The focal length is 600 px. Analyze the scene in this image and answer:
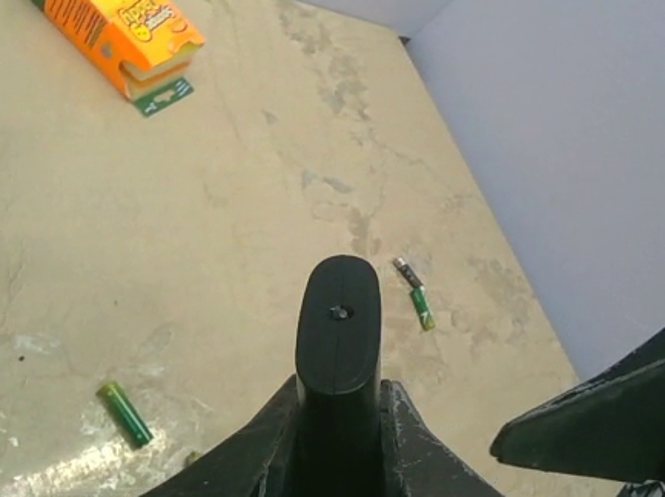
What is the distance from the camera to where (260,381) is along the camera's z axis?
17.37 inches

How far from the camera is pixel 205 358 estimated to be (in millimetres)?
423

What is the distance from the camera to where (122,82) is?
1.600ft

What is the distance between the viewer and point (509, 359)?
667mm

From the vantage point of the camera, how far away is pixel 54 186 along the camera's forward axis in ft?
1.370

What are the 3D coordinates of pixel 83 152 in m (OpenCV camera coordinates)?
(-0.177, -0.068, 0.447)

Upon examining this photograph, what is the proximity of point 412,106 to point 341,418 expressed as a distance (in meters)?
0.756

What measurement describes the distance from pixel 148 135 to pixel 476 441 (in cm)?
40.3

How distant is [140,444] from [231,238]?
0.609 feet

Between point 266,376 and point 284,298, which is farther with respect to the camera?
point 284,298

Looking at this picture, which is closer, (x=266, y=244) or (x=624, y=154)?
(x=266, y=244)

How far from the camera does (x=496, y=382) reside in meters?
0.629

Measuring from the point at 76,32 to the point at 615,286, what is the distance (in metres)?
0.658

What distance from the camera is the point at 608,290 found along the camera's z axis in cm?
75.7

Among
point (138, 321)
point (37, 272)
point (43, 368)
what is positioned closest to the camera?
point (43, 368)

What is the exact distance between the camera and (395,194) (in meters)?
0.680

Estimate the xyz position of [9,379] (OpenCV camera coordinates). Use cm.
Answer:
(-17.8, 7.3, 33.9)
